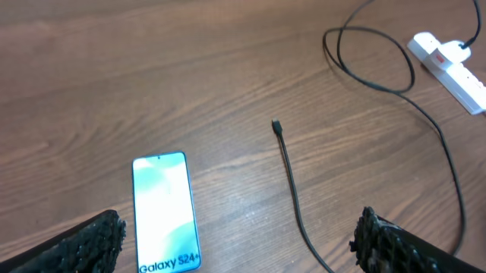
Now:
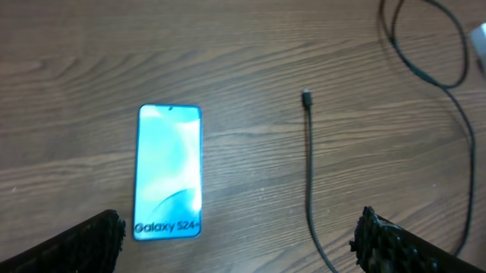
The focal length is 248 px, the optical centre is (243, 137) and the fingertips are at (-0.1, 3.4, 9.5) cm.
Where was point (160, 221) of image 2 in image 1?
[162, 260]
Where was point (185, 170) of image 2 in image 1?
[178, 209]
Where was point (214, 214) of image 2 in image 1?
[212, 244]
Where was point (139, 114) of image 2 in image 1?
[132, 167]
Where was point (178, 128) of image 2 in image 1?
[168, 173]
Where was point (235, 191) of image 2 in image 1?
[228, 219]
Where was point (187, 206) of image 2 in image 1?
[185, 241]
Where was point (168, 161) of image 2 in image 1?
[162, 203]
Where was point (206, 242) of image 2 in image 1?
out of view
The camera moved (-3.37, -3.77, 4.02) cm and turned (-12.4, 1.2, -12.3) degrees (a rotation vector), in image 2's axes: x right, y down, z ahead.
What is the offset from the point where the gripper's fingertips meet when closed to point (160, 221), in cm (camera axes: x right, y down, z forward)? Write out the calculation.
Same point in image 1: (162, 260)
Lens distortion: small
Corrected for the turn = (162, 260) rotated by (12.4, -1.2, 12.3) degrees = (145, 181)
Parallax in y = 181 - 221 = -40 px
Pixels from centre = 181 - 137 = 44 px
Depth = (focal length × move down - pixels from centre × move ahead) / parallax = (248 × (-3.77) - 44 × 4.02) / (-40) = (-934.96 - 176.88) / (-40) = -1111.84 / (-40) = 27.8 cm
Right of the camera ≈ -9.4 cm
Down from the camera ≈ 9.6 cm
From the fingertips = (right, down, depth) - fingertips = (-9.4, 9.6, 27.8) - (-0.1, 3.4, 9.5) = (-9.3, 6.2, 18.3) cm
Between the fingers? no
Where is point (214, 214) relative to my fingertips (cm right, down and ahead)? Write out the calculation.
Same point in image 1: (212, 244)
Lens distortion: small
Corrected for the turn = (212, 244) rotated by (12.4, -1.2, 12.3) degrees = (194, 177)
Parallax in y = 177 - 214 = -37 px
Pixels from centre = 177 - 137 = 40 px
Depth = (focal length × move down - pixels from centre × move ahead) / parallax = (248 × (-3.77) - 40 × 4.02) / (-37) = (-934.96 - 160.8) / (-37) = -1095.76 / (-37) = 29.6 cm
Right of the camera = (x - centre x) × depth / focal length = (214 - 243) × 29.6 / 248 = -3.5 cm
Down from the camera = (y - centre y) × depth / focal length = (214 - 137) × 29.6 / 248 = 9.2 cm
From the fingertips = (right, down, depth) - fingertips = (-3.5, 9.2, 29.6) - (-0.1, 3.4, 9.5) = (-3.4, 5.8, 20.1) cm
Between the fingers? no
